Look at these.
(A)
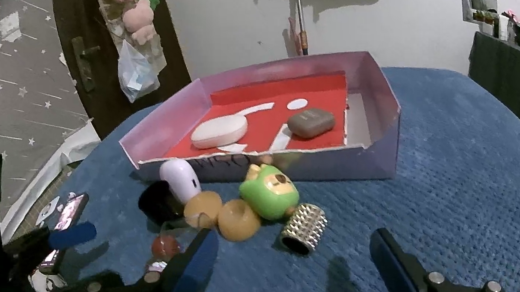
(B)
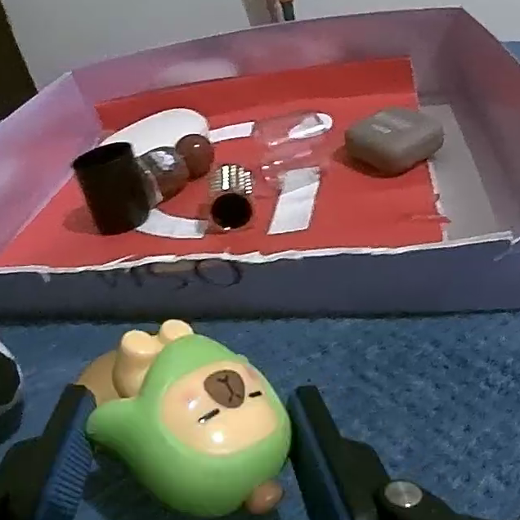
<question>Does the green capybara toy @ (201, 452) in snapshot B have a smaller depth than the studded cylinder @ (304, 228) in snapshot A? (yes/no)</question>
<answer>Yes</answer>
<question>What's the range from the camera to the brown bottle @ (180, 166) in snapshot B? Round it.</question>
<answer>30 centimeters</answer>
